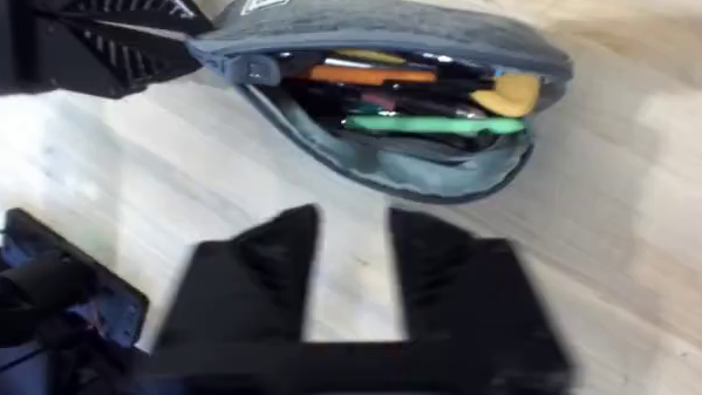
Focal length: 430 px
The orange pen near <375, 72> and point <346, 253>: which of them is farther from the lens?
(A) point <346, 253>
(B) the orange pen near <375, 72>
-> A
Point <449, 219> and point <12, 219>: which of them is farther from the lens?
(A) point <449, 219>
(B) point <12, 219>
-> B
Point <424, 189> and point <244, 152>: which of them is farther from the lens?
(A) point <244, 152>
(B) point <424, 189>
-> A
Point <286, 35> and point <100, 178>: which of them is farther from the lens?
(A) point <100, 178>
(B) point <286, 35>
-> A
